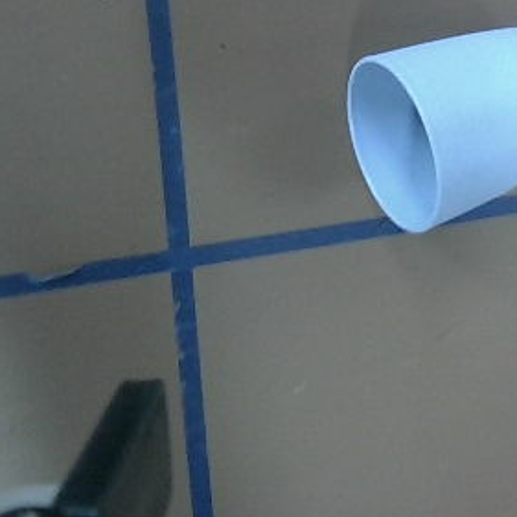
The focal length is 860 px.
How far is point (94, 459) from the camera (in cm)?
11.7
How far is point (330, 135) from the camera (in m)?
0.41
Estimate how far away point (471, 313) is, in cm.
45.3
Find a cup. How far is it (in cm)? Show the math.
Pixel: (460, 116)
Edges: (466, 35), (502, 193)
Apparent size = sqrt((502 - 466)**2 + (193 - 35)**2) = 162 px
True size ~ 7.0 cm
Depth = focal length * true size / apparent size = 860 * 7.0 / 162 = 37.2 cm
